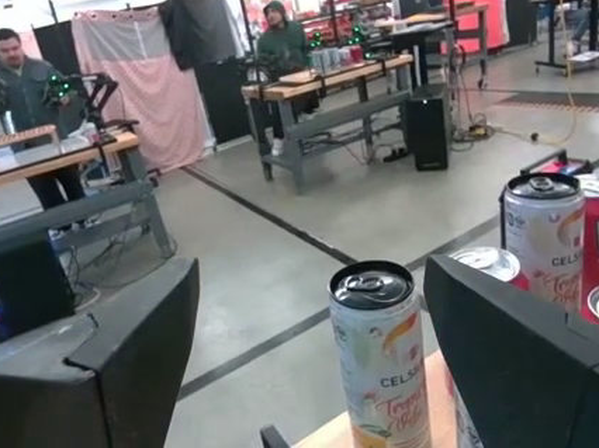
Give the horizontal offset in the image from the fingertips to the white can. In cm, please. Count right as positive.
5.3

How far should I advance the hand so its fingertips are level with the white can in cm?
13.0

